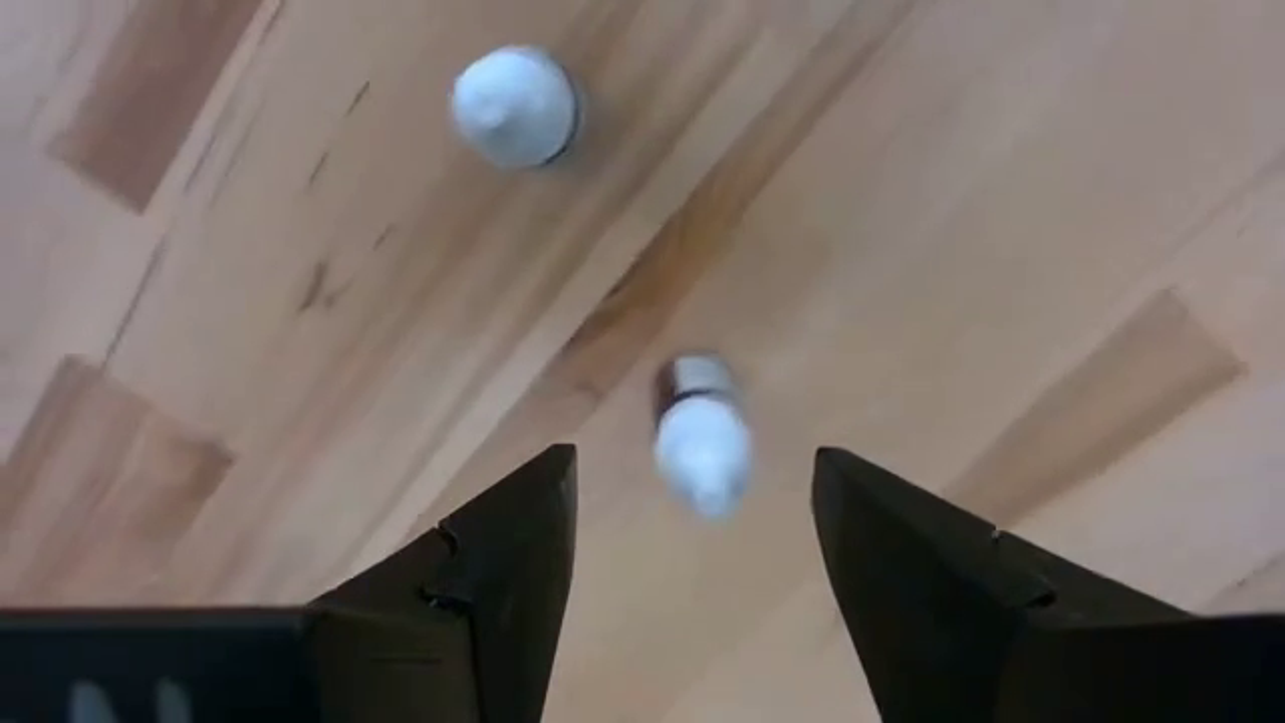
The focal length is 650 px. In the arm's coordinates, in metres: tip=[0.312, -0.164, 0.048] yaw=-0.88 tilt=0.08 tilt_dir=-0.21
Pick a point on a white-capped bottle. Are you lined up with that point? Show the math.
White-capped bottle: at (701, 438)
Where the gripper would land: (703, 467)
Gap right in the picture ≈ 0.001 m
Gap up in the picture ≈ 0.003 m
Picture right, in the arm's axes = (cos(yaw), sin(yaw)) = (cos(-0.88), sin(-0.88)) = (0.637, -0.771)
Picture up, in the arm's axes = (-sin(yaw), cos(yaw)) = (0.771, 0.637)
Move = gap right · picture right + gap up · picture up = 0.001 · (0.637, -0.771) + 0.003 · (0.771, 0.637) = (0.003, 0.001) m
Goal = tip + move = (0.312, -0.164) + (0.003, 0.001) = (0.315, -0.163) m
Length of the move = √(0.003² + 0.001²) = 0.003 m
Lined up (within 0.02 m)? 0.003 < 0.02, so yes
